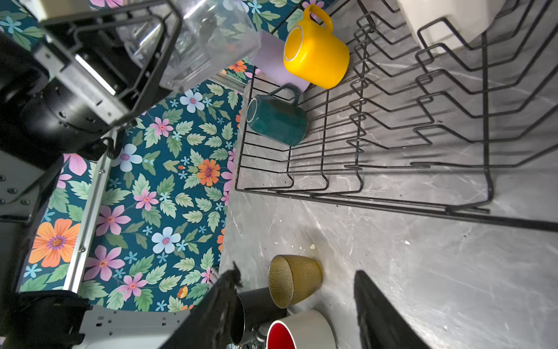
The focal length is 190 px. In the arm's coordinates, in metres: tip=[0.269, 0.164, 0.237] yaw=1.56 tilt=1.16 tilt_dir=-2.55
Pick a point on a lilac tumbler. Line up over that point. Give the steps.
Lilac tumbler: at (275, 60)
Going straight down, the gripper lands at: (289, 279)
Gap right in the image ~ -0.159 m
Gap up in the image ~ 0.346 m
Image right, in the arm's axes = (cos(yaw), sin(yaw)) = (cos(1.56), sin(1.56)) = (0.011, 1.000)
Image up, in the arm's axes = (-sin(yaw), cos(yaw)) = (-1.000, 0.011)
Move = gap right * image right + gap up * image up = -0.159 * (0.011, 1.000) + 0.346 * (-1.000, 0.011) = (-0.348, -0.155) m
Goal = tip + move = (0.269, 0.164) + (-0.348, -0.155) = (-0.079, 0.009) m
Distance to move = sqrt((-0.348)**2 + (-0.155)**2) = 0.381 m
Lined up before moving (within 0.02 m)? 0.381 >= 0.02, so no
